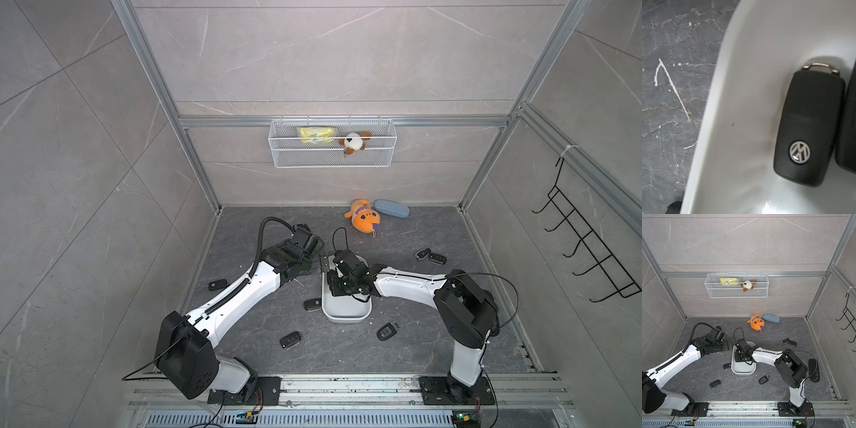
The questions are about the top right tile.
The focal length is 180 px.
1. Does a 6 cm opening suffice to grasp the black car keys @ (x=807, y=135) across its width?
Yes
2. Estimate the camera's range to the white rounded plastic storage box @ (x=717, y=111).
Estimated at 7.3 cm.
